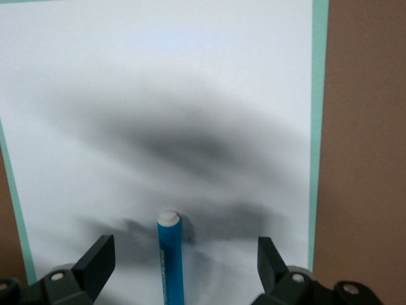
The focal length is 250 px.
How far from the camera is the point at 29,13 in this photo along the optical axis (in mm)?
153

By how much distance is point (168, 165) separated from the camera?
173 mm

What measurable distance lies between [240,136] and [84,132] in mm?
108

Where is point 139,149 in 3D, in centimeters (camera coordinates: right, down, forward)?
(-4.5, -0.3, 17.0)

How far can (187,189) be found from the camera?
176 millimetres

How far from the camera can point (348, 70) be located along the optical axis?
16.3cm

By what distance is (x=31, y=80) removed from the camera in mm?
161

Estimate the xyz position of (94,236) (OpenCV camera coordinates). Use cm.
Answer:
(-8.2, 6.1, 18.2)

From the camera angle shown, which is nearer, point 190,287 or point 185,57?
point 185,57

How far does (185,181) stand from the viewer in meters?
0.175

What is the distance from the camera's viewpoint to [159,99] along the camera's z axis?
16.4 cm

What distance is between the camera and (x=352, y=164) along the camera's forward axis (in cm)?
17.5

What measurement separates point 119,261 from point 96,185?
2.43 inches

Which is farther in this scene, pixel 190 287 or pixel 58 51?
pixel 190 287

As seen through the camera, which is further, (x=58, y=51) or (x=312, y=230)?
(x=312, y=230)

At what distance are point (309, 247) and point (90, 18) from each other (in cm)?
22.1

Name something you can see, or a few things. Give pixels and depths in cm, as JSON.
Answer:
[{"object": "marker", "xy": [170, 256], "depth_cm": 17.2}]

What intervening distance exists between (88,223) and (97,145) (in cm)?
5.9
